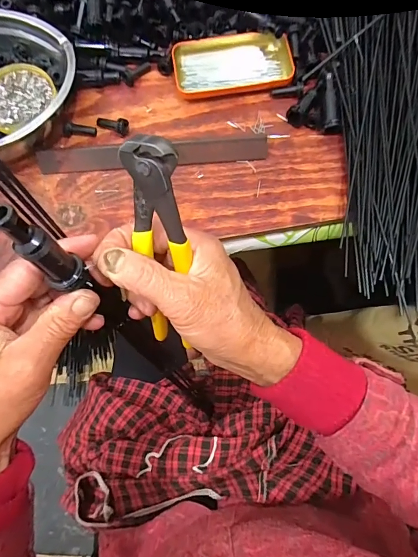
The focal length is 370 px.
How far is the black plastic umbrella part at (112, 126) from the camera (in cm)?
45.2
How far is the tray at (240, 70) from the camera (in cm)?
46.6
